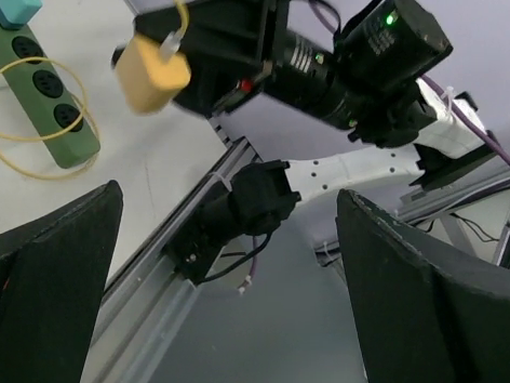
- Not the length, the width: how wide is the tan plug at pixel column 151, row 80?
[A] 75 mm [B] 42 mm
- [B]
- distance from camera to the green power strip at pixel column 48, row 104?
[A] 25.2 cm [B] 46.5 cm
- [B]
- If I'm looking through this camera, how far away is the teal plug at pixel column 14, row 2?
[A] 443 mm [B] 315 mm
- [A]
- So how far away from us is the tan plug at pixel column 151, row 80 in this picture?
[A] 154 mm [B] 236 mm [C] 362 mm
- [B]
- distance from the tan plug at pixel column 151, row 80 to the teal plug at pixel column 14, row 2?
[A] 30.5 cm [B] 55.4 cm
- [A]
